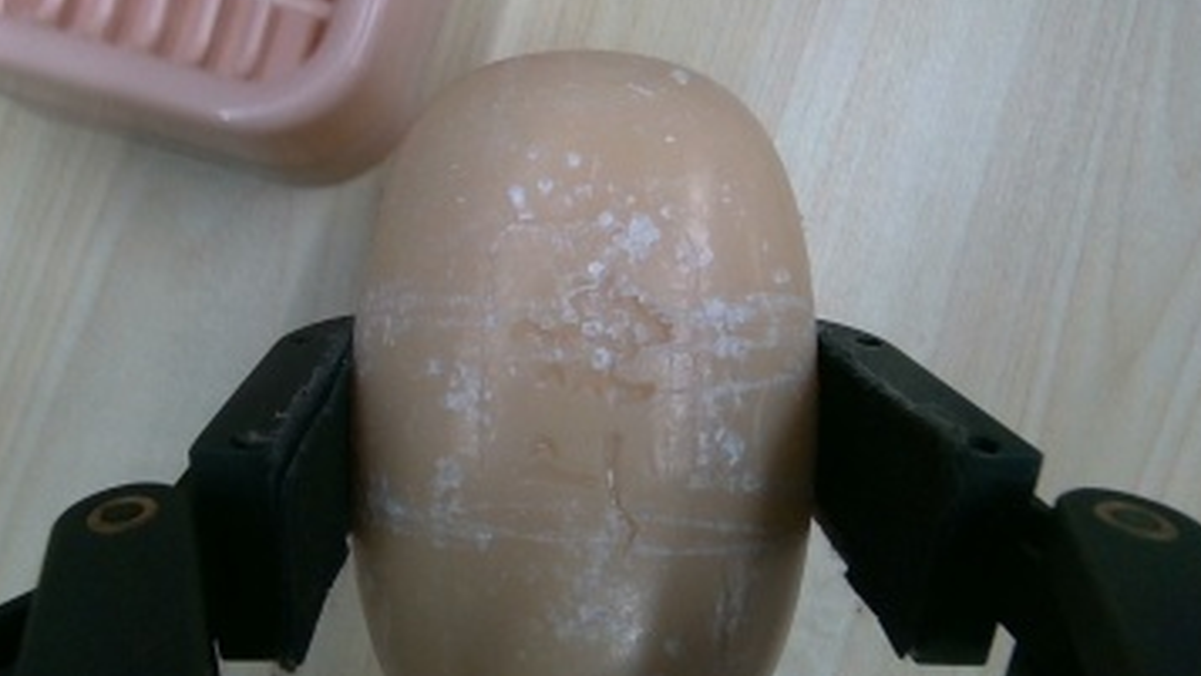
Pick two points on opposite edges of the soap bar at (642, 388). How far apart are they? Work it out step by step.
True size ≈ 5.1 cm
Endpoints: (358, 388), (812, 388)
Size in the image = 812 - 358 = 454 px
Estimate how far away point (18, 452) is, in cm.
13.8
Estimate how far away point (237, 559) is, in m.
0.068
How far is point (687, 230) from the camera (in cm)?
7.7
